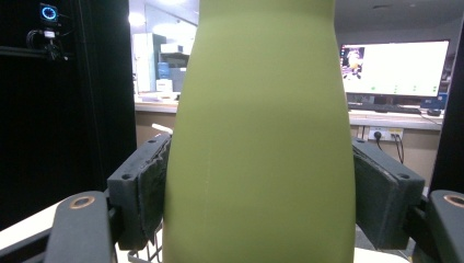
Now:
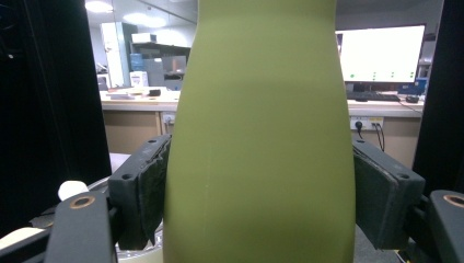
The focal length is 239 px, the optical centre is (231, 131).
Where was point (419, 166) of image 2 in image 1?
[438, 178]
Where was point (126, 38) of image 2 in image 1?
[155, 48]
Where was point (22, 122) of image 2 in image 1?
[67, 116]
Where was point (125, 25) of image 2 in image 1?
[155, 36]
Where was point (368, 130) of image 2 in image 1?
[387, 141]
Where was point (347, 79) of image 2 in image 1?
[367, 91]
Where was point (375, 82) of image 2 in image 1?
[397, 95]
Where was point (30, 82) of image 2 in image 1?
[76, 81]
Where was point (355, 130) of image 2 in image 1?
[373, 141]
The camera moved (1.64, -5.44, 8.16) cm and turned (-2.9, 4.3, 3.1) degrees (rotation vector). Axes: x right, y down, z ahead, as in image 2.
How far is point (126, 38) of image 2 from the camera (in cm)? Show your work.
Same point in image 1: (155, 48)
Lens distortion: small
With the camera's turn undone = (155, 48) rotated by (2.9, -4.3, -3.1) degrees = (128, 37)
Disparity in x = 128 - 126 = 2 px, too small to triangulate
Depth by eye ≈ 428.0 cm
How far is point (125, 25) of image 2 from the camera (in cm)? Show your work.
Same point in image 1: (155, 36)
Lens distortion: small
With the camera's turn undone = (155, 36) rotated by (2.9, -4.3, -3.1) degrees = (127, 24)
Disparity in x = 127 - 125 = 2 px, too small to triangulate
Depth by eye ≈ 423.6 cm
